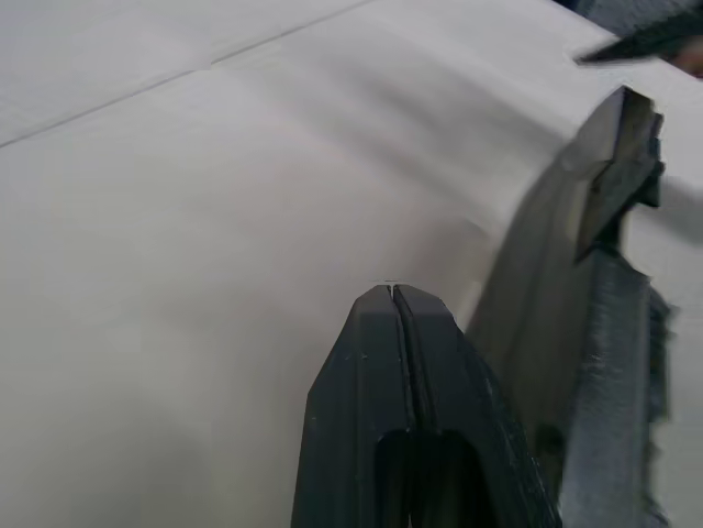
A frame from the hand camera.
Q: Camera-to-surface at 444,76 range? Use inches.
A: about 13.9 in
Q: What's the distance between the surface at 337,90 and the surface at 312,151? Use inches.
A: about 2.9 in
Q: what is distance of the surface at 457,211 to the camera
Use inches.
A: about 9.7 in
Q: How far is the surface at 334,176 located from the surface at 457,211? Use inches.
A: about 2.8 in
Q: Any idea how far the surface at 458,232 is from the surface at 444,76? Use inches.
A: about 7.2 in
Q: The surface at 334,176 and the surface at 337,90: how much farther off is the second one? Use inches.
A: about 2.3 in
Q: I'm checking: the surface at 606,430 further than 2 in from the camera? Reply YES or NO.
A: YES
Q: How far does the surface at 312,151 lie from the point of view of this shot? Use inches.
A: about 9.8 in
